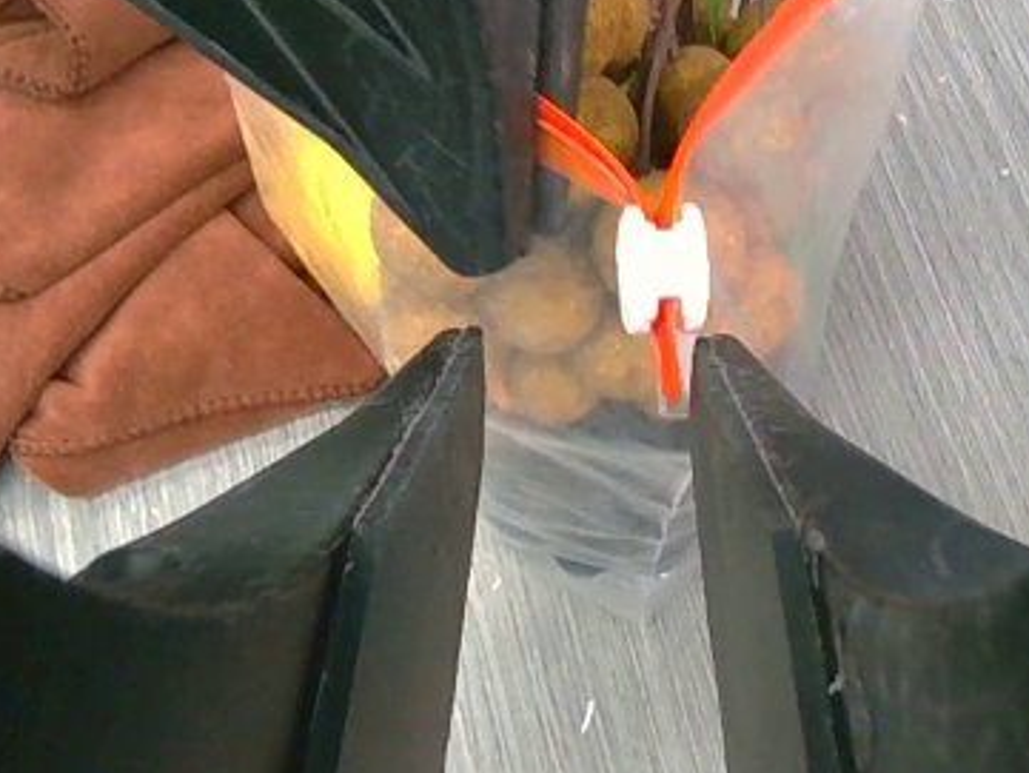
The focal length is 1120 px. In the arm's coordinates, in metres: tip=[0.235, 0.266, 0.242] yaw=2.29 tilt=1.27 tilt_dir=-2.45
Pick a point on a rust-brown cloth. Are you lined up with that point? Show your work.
Rust-brown cloth: at (92, 309)
Spot straight below the gripper: (527, 550)
Gap right in the picture ≈ -0.135 m
Gap up in the picture ≈ 0.065 m
Picture right, in the arm's axes = (cos(yaw), sin(yaw)) = (cos(2.29), sin(2.29)) = (-0.659, 0.752)
Picture up, in the arm's axes = (-sin(yaw), cos(yaw)) = (-0.752, -0.659)
Move = gap right × picture right + gap up × picture up = -0.135 × (-0.659, 0.752) + 0.065 × (-0.752, -0.659) = (0.040, -0.144) m
Goal = tip + move = (0.235, 0.266) + (0.040, -0.144) = (0.275, 0.122) m
Length of the move = √(0.040² + (-0.144)²) = 0.149 m
Lined up (within 0.02 m)? 0.149 ≥ 0.02, so no
